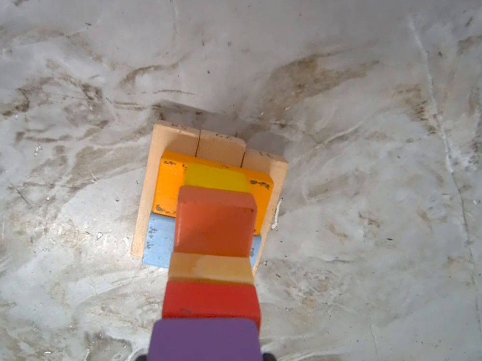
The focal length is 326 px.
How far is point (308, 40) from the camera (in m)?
0.167
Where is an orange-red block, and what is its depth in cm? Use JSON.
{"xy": [215, 223], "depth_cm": 11.9}
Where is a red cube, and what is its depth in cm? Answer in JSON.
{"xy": [210, 301], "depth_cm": 10.1}
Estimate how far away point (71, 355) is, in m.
0.234
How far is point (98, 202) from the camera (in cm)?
19.6
